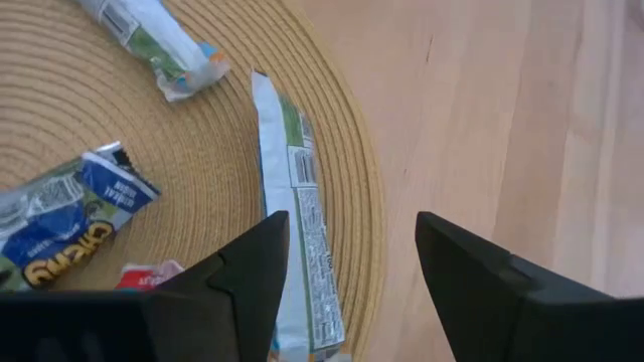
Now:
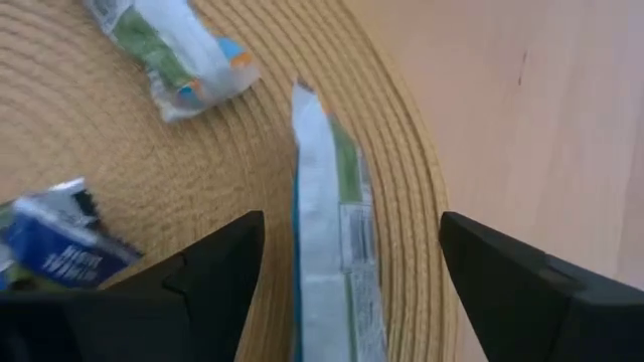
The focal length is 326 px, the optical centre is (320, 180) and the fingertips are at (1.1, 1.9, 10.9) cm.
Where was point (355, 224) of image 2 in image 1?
[298, 159]
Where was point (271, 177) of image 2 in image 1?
[243, 139]
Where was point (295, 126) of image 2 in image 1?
[254, 99]
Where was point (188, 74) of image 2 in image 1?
[181, 69]
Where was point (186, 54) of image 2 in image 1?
[179, 56]
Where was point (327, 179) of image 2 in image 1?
[278, 131]
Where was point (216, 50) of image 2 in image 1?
[199, 52]
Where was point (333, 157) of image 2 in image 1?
[281, 117]
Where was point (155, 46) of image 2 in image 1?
[158, 52]
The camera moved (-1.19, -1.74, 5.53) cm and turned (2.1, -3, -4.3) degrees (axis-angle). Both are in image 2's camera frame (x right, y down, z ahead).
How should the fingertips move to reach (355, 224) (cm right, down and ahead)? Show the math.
Match in image 1: (298, 159)
Lens distortion: small
Without the rotation = (298, 159) rotated by (-2.1, 3, 4.3) degrees = (316, 170)
Parallax in y = 170 - 224 = -54 px
Pixels from centre = 170 - 180 = -10 px
Depth = (focal length × move down - pixels from centre × move ahead) / parallax = (326 × (-1.74) - (-10) × 5.53) / (-54) = (-567.24 - (-55.3)) / (-54) = -511.94 / (-54) = 9.5 cm
Right of the camera = (x - centre x) × depth / focal length = (355 - 320) × 9.5 / 326 = 1.0 cm
Down from the camera = (y - centre y) × depth / focal length = (224 - 180) × 9.5 / 326 = 1.3 cm
Offset = (right, down, depth) - fingertips = (1.0, 1.3, 9.5) - (1.1, 1.9, 10.9) = (-0.1, -0.6, -1.4) cm
Between the fingers? maybe
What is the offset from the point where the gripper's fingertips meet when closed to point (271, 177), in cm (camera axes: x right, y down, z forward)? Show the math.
Match in image 1: (243, 139)
Lens distortion: small
Without the rotation = (243, 139) rotated by (-2.1, 3, 4.3) degrees = (264, 147)
Parallax in y = 147 - 177 = -30 px
Pixels from centre = 147 - 180 = -33 px
Depth = (focal length × move down - pixels from centre × move ahead) / parallax = (326 × (-1.74) - (-33) × 5.53) / (-30) = (-567.24 - (-182.49)) / (-30) = -384.75 / (-30) = 12.8 cm
Right of the camera = (x - centre x) × depth / focal length = (271 - 320) × 12.8 / 326 = -1.9 cm
Down from the camera = (y - centre y) × depth / focal length = (177 - 180) × 12.8 / 326 = -0.1 cm
Offset = (right, down, depth) - fingertips = (-1.9, -0.1, 12.8) - (1.1, 1.9, 10.9) = (-3.0, -2.0, 1.9) cm
Between the fingers? no
